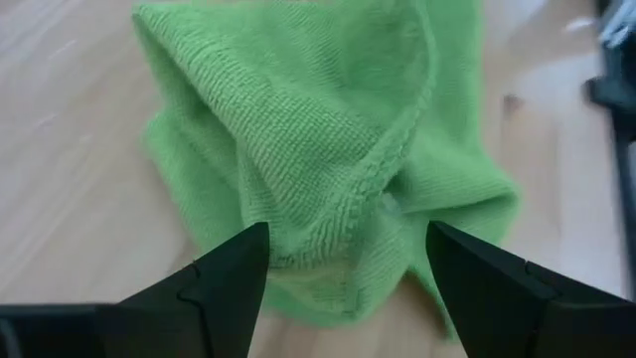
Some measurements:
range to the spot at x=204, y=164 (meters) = 0.143
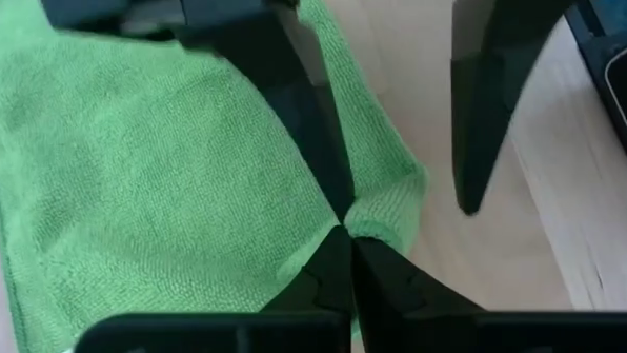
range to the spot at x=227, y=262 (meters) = 0.155
